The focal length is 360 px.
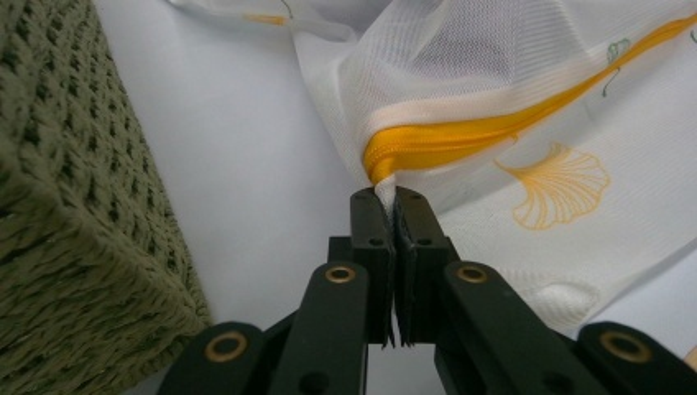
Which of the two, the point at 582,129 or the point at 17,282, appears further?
the point at 582,129

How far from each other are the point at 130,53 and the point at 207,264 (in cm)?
18.7

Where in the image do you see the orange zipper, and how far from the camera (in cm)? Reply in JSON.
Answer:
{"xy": [461, 137], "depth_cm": 13.3}

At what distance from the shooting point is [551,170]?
0.529ft

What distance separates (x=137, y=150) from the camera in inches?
6.03

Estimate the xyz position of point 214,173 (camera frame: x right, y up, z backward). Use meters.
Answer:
(-0.065, 0.011, -0.174)

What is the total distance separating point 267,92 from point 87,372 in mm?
157

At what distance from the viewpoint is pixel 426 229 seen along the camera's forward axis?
8.1 cm

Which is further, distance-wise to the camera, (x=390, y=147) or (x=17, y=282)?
(x=390, y=147)

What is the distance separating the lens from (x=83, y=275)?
7.4 cm

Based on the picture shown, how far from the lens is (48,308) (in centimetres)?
7.7

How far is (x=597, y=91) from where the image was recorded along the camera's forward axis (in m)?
0.183

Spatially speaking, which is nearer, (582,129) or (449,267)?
(449,267)

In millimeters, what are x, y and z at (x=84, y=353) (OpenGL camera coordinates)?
(-69, -41, -93)

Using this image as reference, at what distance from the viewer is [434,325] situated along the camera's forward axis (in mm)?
77

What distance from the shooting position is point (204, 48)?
24.2cm

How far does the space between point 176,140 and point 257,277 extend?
0.097 m

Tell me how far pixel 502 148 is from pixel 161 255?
0.472 ft
